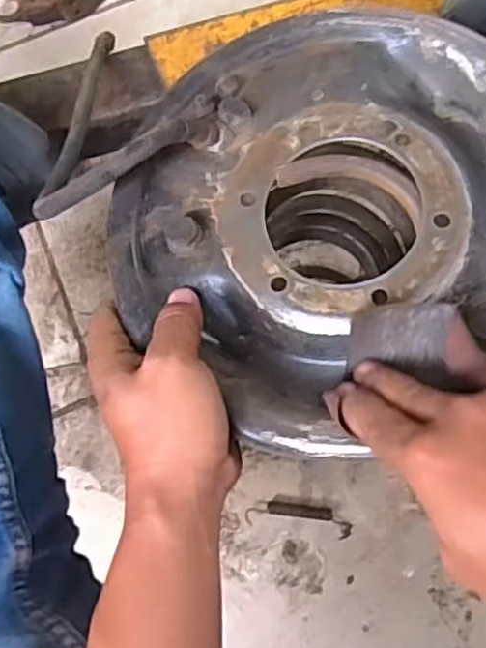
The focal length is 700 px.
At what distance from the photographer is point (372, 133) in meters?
0.404

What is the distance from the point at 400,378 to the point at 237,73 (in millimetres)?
217

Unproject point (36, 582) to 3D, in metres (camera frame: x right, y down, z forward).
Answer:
(-0.110, 0.138, 0.403)

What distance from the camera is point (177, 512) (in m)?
0.335

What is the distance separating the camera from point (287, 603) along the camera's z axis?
644 mm

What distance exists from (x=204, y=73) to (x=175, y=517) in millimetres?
261

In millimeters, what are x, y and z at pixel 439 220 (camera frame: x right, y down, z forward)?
(110, -58, 384)

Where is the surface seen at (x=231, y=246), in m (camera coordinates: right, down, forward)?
(-0.007, -0.045, 0.405)

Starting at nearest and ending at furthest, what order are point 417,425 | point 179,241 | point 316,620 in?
1. point 417,425
2. point 179,241
3. point 316,620

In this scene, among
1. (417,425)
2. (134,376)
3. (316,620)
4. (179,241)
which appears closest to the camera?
(417,425)

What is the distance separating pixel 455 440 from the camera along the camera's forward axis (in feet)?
0.910

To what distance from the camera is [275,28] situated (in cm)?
42.6

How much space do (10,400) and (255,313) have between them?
6.58 inches

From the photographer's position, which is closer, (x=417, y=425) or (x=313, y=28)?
(x=417, y=425)

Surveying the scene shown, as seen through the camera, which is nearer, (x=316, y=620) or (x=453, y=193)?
(x=453, y=193)

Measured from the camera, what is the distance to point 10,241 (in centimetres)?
49.9

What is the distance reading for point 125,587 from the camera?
32.1 centimetres

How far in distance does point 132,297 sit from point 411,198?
168 millimetres

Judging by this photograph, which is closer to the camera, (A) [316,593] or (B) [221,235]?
(B) [221,235]

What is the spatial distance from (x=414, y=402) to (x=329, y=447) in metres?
0.054

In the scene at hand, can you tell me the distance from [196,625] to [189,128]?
249 millimetres

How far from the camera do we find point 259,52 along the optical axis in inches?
16.89

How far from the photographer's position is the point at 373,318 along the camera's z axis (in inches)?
14.55
